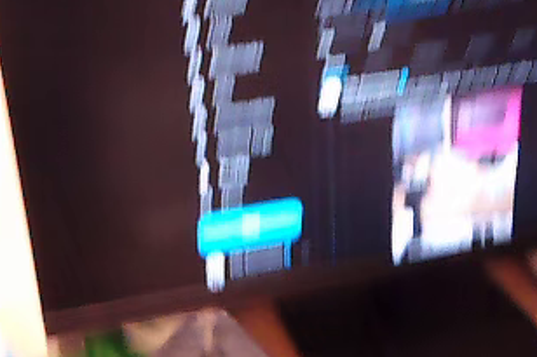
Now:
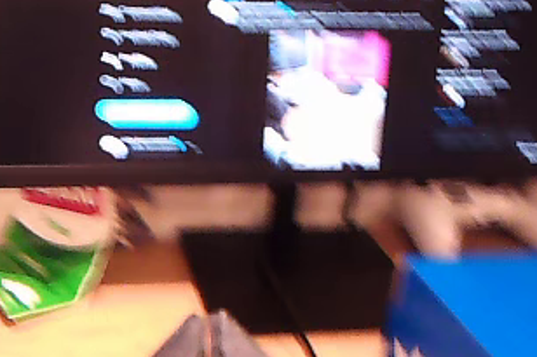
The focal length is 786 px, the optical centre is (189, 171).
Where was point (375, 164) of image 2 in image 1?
[508, 237]
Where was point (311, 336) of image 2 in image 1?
out of view
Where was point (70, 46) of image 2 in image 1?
[154, 161]
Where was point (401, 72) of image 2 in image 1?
out of view
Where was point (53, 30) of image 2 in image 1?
[132, 147]
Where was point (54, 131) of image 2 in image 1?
[144, 255]
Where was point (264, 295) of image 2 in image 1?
out of view
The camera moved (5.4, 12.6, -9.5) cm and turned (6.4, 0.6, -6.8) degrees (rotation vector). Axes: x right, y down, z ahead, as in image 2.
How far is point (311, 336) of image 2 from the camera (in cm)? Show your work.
In image 1: out of view, so can't triangulate
Depth ≈ 60.1 cm
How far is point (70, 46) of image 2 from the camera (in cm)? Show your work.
In image 1: (154, 161)
Lens distortion: small
Corrected for the turn = (154, 161) rotated by (-6.4, -0.6, 6.8) degrees = (142, 244)
Parallax in y = 244 − 46 = 198 px
Pixels from centre = 244 − 171 = 73 px
Depth = (focal length × move down − pixels from centre × move ahead) ÷ parallax = (786 × 12.6 − 73 × (-9.5)) ÷ 198 = (9903.6 − (-693.5)) ÷ 198 = 10597.1 ÷ 198 = 53.5 cm
